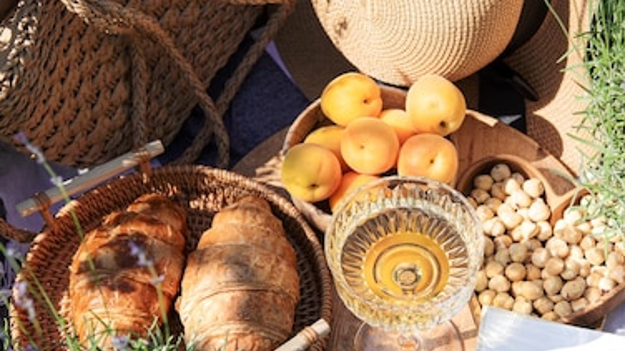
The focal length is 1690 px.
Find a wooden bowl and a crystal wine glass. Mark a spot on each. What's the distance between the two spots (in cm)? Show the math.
Wooden bowl: at (556, 217), depth ≈ 126.8 cm
Crystal wine glass: at (406, 278), depth ≈ 122.7 cm
Difference across the image ≈ 12.2 cm
Depth difference = 126.8 − 122.7 = 4.1 cm
Straight-line distance = √(difference across the image² + depth difference²) = √(12.2² + 4.1²) = 12.9 cm
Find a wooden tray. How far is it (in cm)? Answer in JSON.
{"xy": [339, 345], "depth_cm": 125.1}
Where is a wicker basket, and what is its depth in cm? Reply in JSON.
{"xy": [200, 217], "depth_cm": 129.7}
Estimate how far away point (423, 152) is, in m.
1.24
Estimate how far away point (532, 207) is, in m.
1.26
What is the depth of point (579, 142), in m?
1.29
